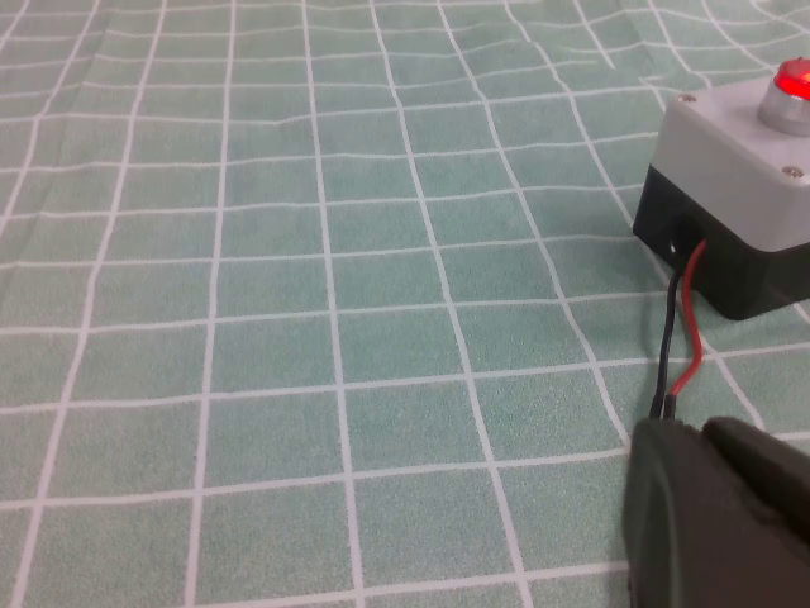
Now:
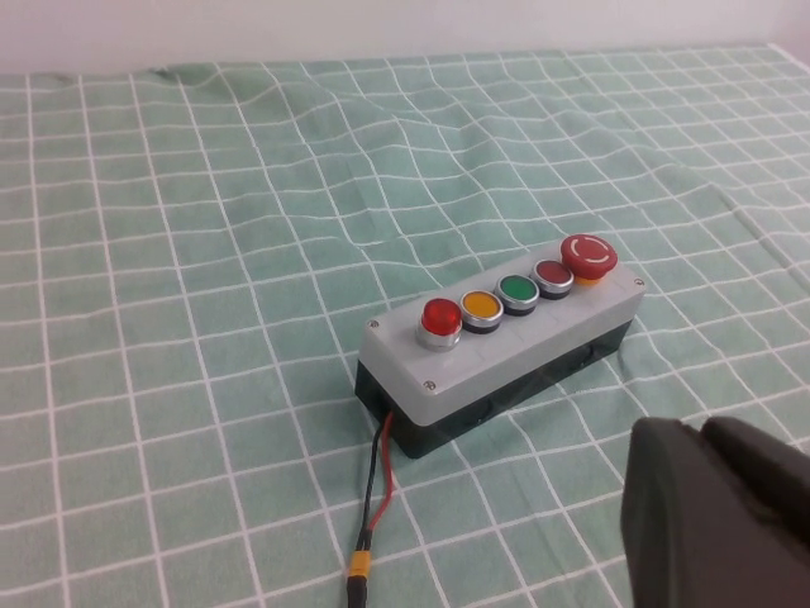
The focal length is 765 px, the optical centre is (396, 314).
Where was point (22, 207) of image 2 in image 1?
[218, 23]
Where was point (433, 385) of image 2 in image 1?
[799, 173]
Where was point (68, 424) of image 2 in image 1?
[240, 226]
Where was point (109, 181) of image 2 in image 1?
[320, 7]
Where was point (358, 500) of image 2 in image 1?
[647, 360]
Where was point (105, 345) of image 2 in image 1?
[296, 151]
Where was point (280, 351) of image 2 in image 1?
[523, 176]
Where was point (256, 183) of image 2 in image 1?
[494, 15]
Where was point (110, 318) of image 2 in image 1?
[306, 125]
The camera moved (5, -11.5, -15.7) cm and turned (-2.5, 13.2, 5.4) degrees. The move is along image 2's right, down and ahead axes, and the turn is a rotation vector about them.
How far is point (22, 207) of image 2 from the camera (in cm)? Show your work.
In image 1: (218, 23)
Lens distortion: small
Without the rotation = (218, 23) rotated by (2.5, -13.2, -5.4) degrees = (-20, -16)
Disparity in y = -16 − 207 = -223 px
Pixels from centre = -16 − 314 = -330 px
Depth = (focal length × move down − pixels from centre × move ahead) ÷ disparity = (765 × (-11.5) − (-330) × (-15.7)) ÷ (-223) = (-8797.5 − 5181) ÷ (-223) = -13978.5 ÷ (-223) = 62.7 cm
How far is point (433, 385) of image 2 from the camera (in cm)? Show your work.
In image 1: (799, 173)
Lens distortion: small
Without the rotation = (799, 173) rotated by (2.5, -13.2, -5.4) degrees = (583, 125)
Disparity in y = 125 − 385 = -260 px
Pixels from centre = 125 − 314 = -189 px
Depth = (focal length × move down − pixels from centre × move ahead) ÷ disparity = (765 × (-11.5) − (-189) × (-15.7)) ÷ (-260) = (-8797.5 − 2967.3) ÷ (-260) = -11764.8 ÷ (-260) = 45.2 cm
